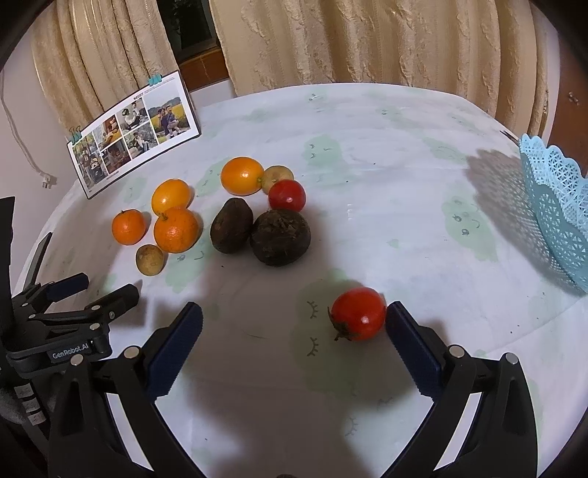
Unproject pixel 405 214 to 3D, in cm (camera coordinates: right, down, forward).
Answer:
(8.8, -2.0, 15.7)

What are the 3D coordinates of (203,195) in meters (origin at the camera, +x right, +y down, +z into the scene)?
(-0.093, -0.048, 0.224)

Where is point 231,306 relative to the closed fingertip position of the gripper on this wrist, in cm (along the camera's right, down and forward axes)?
(-3.9, 0.5, 0.7)

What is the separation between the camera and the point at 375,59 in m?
0.493

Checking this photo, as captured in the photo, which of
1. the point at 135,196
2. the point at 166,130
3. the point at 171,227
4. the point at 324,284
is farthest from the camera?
the point at 166,130

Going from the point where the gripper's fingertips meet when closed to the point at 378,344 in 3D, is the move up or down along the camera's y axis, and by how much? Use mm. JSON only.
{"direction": "down", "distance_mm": 19}

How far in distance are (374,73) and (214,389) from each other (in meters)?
0.812

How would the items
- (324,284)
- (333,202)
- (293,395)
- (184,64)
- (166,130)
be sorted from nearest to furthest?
1. (293,395)
2. (324,284)
3. (333,202)
4. (166,130)
5. (184,64)

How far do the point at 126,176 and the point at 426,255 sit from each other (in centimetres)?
48.2

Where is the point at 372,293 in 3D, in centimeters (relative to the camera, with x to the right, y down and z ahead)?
(4.0, 2.6, 10.4)

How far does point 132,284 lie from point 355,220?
0.649ft

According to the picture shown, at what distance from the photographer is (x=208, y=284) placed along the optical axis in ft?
0.494

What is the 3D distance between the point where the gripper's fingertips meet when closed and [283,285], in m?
0.015

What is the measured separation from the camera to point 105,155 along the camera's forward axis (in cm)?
31.4

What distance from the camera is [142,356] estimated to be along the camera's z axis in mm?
60

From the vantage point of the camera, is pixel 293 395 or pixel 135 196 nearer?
pixel 293 395

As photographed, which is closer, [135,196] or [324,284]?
[324,284]

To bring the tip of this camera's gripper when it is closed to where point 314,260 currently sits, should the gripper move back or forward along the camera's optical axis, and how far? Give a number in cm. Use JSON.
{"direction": "forward", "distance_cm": 1.9}

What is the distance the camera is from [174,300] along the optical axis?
14.6 centimetres

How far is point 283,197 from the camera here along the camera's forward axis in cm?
16.5

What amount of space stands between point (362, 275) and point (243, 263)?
0.266ft

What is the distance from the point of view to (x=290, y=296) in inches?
5.28

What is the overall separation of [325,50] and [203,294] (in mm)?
729

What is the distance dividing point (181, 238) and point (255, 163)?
93mm

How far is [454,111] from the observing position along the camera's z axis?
0.936 feet

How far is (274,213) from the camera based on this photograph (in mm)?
149

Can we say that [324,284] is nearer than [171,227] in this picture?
Yes
